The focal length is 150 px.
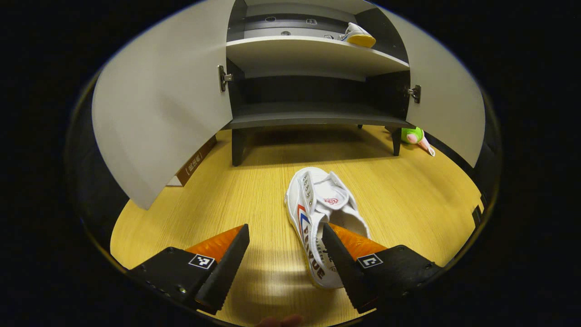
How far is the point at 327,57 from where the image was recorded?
0.870 feet

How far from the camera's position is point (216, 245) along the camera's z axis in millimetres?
95

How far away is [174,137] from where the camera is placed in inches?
4.45

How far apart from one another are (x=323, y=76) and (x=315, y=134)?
0.810 ft

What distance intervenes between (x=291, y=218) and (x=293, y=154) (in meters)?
0.22

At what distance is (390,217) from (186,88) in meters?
0.36

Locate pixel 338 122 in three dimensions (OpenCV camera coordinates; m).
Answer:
(0.101, -0.098, 0.275)

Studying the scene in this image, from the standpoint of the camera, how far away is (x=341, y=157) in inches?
13.82

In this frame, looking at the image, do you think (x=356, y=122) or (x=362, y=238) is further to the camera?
(x=356, y=122)

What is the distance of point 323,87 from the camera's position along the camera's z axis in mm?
442

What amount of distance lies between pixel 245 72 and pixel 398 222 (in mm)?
615

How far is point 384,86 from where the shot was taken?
0.32 meters

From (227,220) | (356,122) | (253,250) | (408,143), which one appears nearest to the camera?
(253,250)

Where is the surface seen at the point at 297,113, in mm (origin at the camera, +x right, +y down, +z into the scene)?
(18, -127, 299)

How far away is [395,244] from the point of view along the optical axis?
141 millimetres

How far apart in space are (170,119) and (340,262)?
21.1cm

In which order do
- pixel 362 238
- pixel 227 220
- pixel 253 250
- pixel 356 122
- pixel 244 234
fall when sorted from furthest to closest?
pixel 356 122, pixel 227 220, pixel 253 250, pixel 244 234, pixel 362 238

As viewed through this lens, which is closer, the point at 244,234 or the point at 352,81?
the point at 244,234

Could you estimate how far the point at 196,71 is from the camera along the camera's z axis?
0.390 ft

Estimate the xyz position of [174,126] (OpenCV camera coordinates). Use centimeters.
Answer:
(-11.9, -4.6, 11.0)

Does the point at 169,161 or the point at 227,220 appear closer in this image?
the point at 169,161

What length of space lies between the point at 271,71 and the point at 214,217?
50.3cm

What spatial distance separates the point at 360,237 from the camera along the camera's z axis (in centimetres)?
10.5
